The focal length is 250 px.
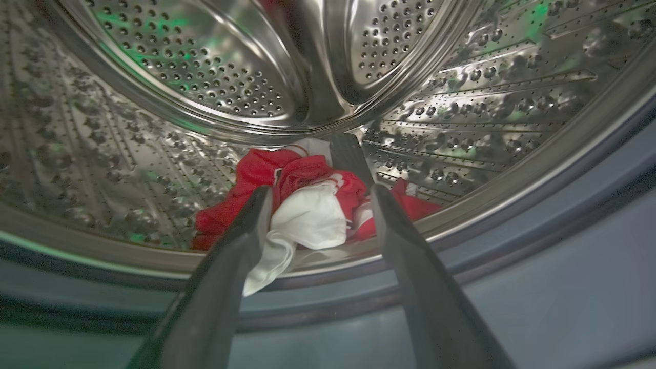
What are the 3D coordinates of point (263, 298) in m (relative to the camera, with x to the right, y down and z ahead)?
(-0.041, 0.077, 0.159)

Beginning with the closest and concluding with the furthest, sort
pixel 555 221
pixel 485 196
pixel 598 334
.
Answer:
pixel 598 334, pixel 555 221, pixel 485 196

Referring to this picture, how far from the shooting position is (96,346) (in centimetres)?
10.1

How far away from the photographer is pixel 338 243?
0.201m

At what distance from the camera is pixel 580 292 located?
114 millimetres

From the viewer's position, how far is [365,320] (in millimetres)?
150

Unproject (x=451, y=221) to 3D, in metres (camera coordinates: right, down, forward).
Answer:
(0.087, 0.032, 0.178)

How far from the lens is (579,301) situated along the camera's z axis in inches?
4.44

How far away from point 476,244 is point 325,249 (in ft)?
0.344

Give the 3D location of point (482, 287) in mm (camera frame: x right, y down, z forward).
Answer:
(87, 62, 141)

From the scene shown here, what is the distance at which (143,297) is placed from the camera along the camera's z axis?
0.419ft

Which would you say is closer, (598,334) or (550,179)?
(598,334)

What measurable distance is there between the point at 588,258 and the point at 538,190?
4.5 centimetres

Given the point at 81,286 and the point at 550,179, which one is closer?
the point at 81,286

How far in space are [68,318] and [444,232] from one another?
206 mm

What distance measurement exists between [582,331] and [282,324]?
0.149 m

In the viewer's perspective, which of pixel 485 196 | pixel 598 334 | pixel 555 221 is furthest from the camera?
pixel 485 196

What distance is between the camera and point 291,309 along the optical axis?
0.515 feet

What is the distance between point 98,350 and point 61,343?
1.4 centimetres

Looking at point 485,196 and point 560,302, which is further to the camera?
point 485,196

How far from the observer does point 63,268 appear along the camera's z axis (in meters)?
0.110

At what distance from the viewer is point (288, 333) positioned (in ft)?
0.475

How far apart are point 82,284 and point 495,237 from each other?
22.2 centimetres
